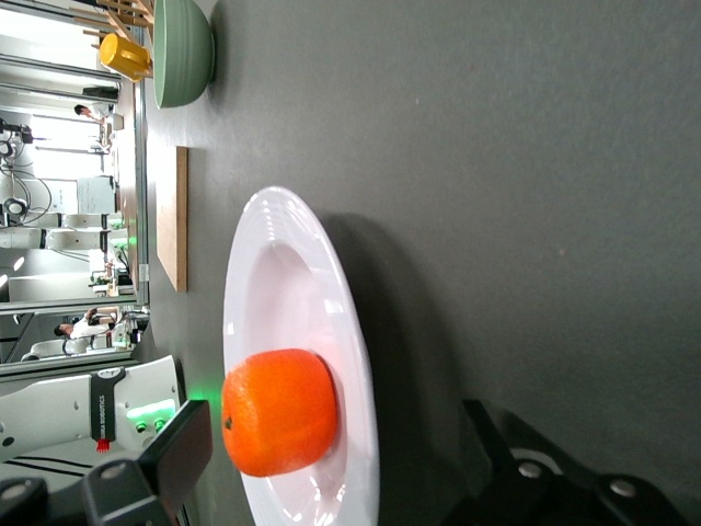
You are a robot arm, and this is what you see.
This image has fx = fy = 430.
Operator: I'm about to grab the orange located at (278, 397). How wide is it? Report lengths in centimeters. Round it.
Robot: About 6 cm.
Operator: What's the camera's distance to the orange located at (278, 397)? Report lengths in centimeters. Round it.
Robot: About 21 cm.
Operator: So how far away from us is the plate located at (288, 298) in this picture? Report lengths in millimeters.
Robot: About 277 mm.
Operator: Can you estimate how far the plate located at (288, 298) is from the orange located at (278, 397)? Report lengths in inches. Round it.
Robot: About 3 in.
